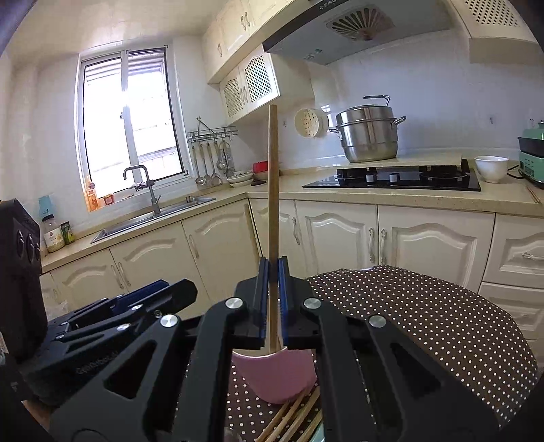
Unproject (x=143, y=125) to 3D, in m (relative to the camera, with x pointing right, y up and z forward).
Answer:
(-1.067, 0.695, 1.384)

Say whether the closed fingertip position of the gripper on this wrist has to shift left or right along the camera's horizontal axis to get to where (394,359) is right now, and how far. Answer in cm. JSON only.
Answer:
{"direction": "right", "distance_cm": 3.7}

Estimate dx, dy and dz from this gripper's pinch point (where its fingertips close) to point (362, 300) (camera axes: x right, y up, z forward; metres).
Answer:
(0.149, -0.116, 0.180)

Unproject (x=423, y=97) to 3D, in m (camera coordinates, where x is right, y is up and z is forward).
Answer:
(0.767, 0.579, 0.750)

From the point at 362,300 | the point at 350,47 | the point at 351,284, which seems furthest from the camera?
the point at 350,47

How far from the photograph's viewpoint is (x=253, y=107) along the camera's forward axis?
1357mm

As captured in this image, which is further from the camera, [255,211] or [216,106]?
[216,106]

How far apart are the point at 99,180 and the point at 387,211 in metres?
1.844

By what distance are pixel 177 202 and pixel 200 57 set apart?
1337 millimetres

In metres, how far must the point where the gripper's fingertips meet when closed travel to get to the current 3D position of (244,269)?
1.212

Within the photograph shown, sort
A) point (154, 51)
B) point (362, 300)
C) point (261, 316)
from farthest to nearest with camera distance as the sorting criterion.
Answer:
point (154, 51)
point (362, 300)
point (261, 316)

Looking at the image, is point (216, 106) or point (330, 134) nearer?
point (330, 134)

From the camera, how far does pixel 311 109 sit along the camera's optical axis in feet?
4.299

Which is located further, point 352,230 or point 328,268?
point 328,268

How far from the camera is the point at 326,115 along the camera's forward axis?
128.7 cm

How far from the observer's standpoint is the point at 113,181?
128.5 centimetres

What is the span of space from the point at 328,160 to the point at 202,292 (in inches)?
46.67

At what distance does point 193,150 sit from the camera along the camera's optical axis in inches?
61.64

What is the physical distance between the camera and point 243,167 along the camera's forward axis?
1836 mm

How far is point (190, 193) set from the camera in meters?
1.585

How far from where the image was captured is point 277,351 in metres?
0.138

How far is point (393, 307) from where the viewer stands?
0.872 feet

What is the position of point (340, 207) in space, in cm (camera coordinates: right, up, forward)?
(24.8, 0.9, 75.6)

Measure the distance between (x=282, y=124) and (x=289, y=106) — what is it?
21.3 centimetres

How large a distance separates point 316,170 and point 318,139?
0.757 feet

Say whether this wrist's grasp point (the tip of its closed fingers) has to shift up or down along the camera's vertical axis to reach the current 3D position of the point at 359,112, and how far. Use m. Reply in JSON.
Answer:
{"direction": "up", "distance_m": 0.445}

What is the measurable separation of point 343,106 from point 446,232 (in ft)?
3.327
